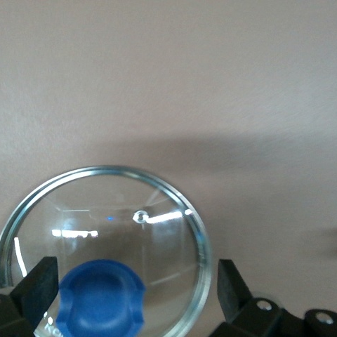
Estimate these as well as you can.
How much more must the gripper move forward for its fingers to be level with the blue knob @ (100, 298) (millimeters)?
Roughly 7 millimeters.
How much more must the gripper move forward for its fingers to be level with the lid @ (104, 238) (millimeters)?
Roughly 58 millimeters.
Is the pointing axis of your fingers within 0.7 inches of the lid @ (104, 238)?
No.
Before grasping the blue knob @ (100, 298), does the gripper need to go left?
Yes.
